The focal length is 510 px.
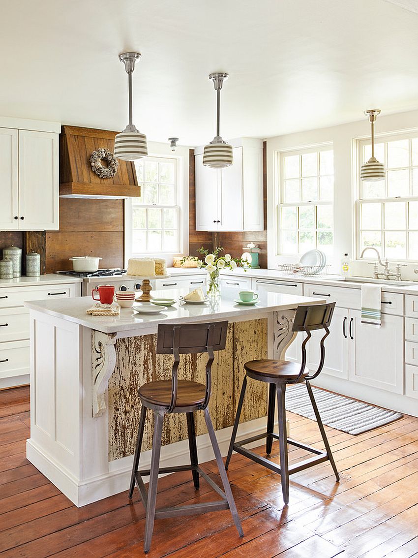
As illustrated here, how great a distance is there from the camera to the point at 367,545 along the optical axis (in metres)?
2.40

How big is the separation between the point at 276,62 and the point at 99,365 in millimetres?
2221

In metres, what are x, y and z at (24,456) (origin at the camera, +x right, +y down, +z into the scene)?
(-1.22, 1.17, 3.38)

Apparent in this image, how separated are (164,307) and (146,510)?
3.73 feet

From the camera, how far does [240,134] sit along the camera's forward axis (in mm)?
5922

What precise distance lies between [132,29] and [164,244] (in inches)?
160

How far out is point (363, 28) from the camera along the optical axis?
2811 millimetres

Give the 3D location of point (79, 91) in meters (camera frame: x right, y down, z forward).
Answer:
(-1.02, -1.47, 4.04)

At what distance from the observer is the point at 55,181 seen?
5.34m

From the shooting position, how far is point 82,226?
19.4ft

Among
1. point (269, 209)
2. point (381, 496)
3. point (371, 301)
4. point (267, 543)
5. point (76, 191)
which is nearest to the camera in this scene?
point (267, 543)

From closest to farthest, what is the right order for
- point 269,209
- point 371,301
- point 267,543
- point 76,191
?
point 267,543
point 371,301
point 76,191
point 269,209

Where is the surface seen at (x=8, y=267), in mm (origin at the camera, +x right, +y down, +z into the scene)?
(-2004, -111, 5137)

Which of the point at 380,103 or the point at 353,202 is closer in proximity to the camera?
the point at 380,103

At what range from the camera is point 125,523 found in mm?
2594

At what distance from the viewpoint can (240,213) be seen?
6191mm

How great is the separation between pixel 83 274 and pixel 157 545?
3.48 meters

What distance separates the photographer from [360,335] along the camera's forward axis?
4.55 metres

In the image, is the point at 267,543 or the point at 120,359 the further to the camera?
the point at 120,359

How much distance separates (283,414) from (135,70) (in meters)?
2.43

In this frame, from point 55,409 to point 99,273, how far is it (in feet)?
8.65

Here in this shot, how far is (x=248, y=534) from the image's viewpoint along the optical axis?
8.17 ft

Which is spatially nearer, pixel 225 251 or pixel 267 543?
pixel 267 543
